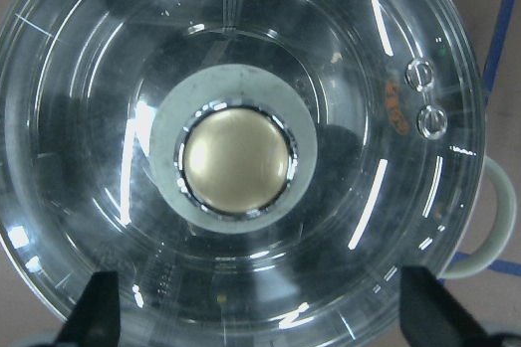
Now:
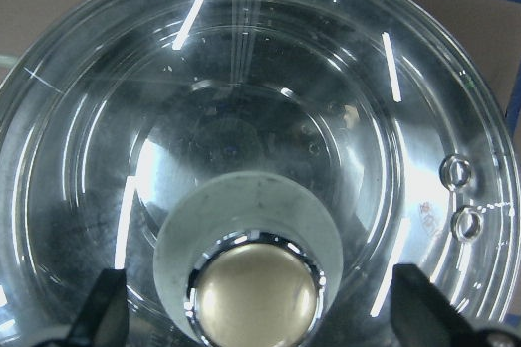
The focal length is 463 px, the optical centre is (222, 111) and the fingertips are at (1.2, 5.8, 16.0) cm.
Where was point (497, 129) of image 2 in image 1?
[457, 35]
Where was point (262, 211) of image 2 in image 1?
[244, 96]
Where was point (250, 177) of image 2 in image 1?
[233, 68]
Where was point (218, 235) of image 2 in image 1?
[204, 104]
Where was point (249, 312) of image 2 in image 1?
[230, 167]
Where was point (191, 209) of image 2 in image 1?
[181, 97]
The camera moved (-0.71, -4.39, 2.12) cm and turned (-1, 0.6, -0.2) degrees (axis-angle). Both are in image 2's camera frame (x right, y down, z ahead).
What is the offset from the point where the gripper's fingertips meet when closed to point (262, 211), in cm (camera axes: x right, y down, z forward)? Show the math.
In image 1: (244, 96)
Lens distortion: small
With the camera's turn undone = (244, 96) rotated by (1, -0.6, 0.2) degrees = (239, 88)
Disparity in y = 88 - 211 = -123 px
Pixels from centre = 88 - 111 = -23 px
Depth = (focal length × move down - pixels from centre × move ahead) / disparity = (463 × (-4.39) - (-23) × 2.12) / (-123) = (-2032.57 - (-48.76)) / (-123) = -1983.81 / (-123) = 16.1 cm
Right of the camera = (x - centre x) × depth / focal length = (262 - 222) × 16.1 / 463 = 1.4 cm
Down from the camera = (y - centre y) × depth / focal length = (211 - 111) × 16.1 / 463 = 3.5 cm
From the fingertips = (right, down, depth) - fingertips = (1.4, 3.5, 16.1) - (1.2, 5.8, 16.0) = (0.2, -2.3, 0.1) cm
Between the fingers? no
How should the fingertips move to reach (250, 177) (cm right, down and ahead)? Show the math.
In image 1: (233, 68)
Lens distortion: small
With the camera's turn undone = (233, 68) rotated by (1, -0.6, 0.2) degrees = (228, 60)
Disparity in y = 60 - 177 = -117 px
Pixels from centre = 60 - 111 = -51 px
Depth = (focal length × move down - pixels from centre × move ahead) / disparity = (463 × (-4.39) - (-51) × 2.12) / (-117) = (-2032.57 - (-108.12)) / (-117) = -1924.45 / (-117) = 16.4 cm
Right of the camera = (x - centre x) × depth / focal length = (250 - 222) × 16.4 / 463 = 1.0 cm
Down from the camera = (y - centre y) × depth / focal length = (177 - 111) × 16.4 / 463 = 2.3 cm
From the fingertips = (right, down, depth) - fingertips = (1.0, 2.3, 16.4) - (1.2, 5.8, 16.0) = (-0.2, -3.5, 0.4) cm
Between the fingers? no
